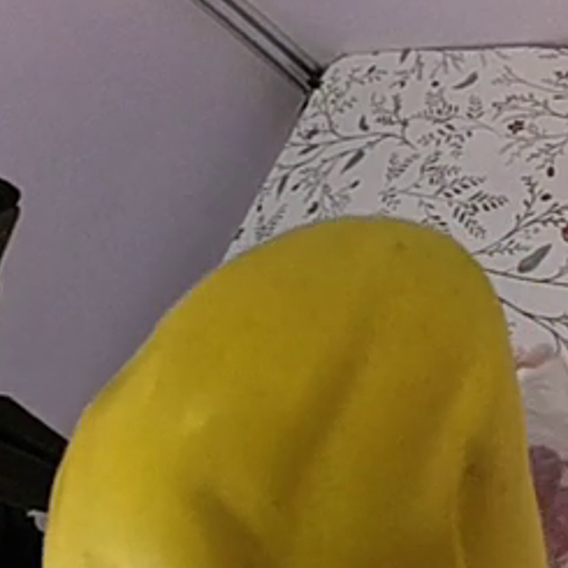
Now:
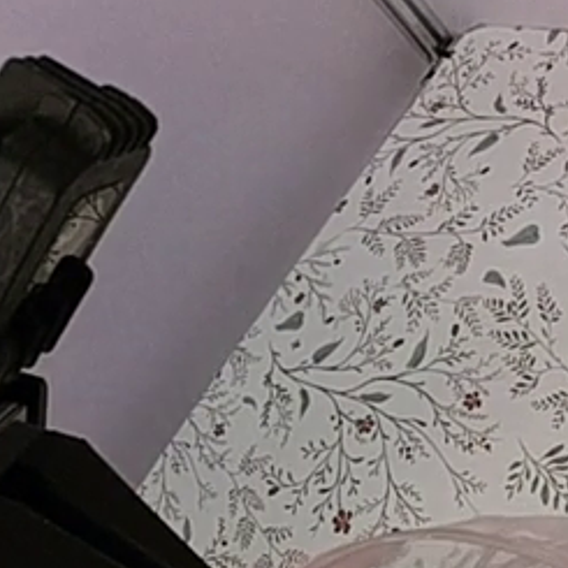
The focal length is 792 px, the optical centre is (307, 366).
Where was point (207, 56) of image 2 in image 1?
[104, 119]
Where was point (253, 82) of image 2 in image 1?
[147, 135]
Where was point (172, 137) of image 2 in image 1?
[82, 194]
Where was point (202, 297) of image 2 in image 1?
[129, 332]
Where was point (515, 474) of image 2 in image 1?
hidden
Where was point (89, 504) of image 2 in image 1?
[18, 434]
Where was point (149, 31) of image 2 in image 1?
[50, 104]
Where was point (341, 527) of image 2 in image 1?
hidden
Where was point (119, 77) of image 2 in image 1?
[29, 148]
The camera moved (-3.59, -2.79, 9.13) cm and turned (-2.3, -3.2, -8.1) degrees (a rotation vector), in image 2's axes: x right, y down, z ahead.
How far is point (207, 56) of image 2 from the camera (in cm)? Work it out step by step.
Match in image 1: (104, 119)
Lens distortion: too large to triangulate
Depth ≈ 67.6 cm
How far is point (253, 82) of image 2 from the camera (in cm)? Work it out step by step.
Match in image 1: (147, 135)
Lens distortion: too large to triangulate
Depth ≈ 70.9 cm
